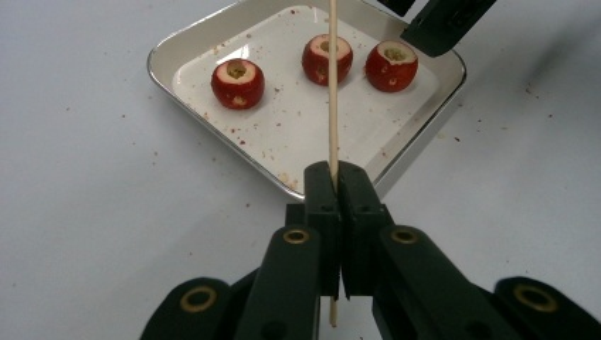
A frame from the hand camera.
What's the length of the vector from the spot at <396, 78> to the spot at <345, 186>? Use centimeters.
Straight line: 12.0 cm.
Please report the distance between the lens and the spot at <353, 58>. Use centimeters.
Estimated at 18.9 cm.
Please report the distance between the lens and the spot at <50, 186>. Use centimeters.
Its depth is about 14.8 cm.
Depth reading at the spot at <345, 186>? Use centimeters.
Its depth is about 8.6 cm.
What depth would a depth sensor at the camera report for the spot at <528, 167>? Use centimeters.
Somewhere near 17.2 cm.
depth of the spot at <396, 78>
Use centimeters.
The depth is 18.2 cm.
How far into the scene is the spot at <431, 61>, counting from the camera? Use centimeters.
The spot at <431, 61> sits about 20.5 cm away.
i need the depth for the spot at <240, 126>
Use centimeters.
About 17.1 cm.
